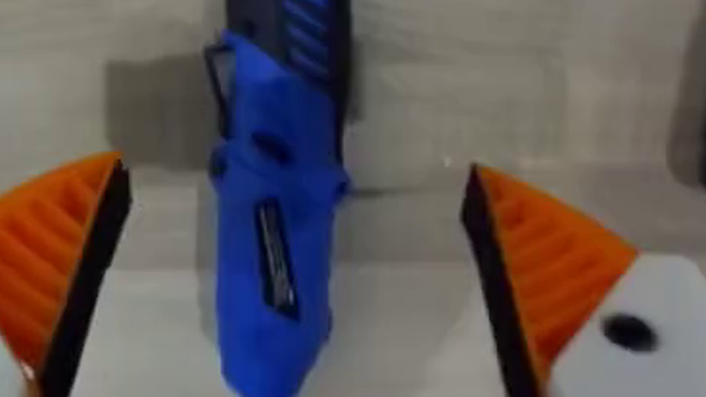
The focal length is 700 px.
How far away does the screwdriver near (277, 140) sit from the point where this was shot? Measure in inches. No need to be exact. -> It's 10 inches away.
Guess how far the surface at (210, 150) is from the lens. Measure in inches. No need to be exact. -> It's roughly 12 inches from the lens.
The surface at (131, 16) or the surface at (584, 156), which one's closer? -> the surface at (131, 16)
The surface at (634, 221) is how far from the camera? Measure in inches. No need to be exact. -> That's 14 inches.
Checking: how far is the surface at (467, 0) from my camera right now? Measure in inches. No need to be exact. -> The camera is 12 inches from the surface at (467, 0).
